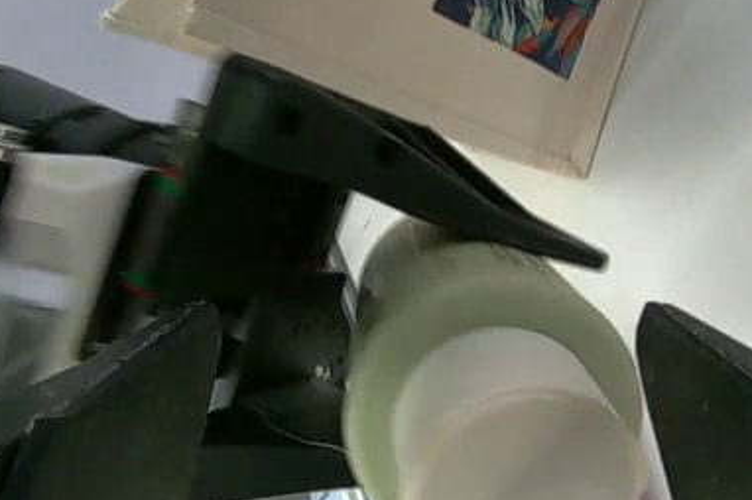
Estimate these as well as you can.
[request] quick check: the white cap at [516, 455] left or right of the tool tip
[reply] Right.
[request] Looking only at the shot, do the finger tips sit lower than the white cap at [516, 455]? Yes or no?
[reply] No.
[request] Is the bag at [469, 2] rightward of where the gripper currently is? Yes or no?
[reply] Yes.
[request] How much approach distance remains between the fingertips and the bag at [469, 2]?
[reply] 9.6 inches.
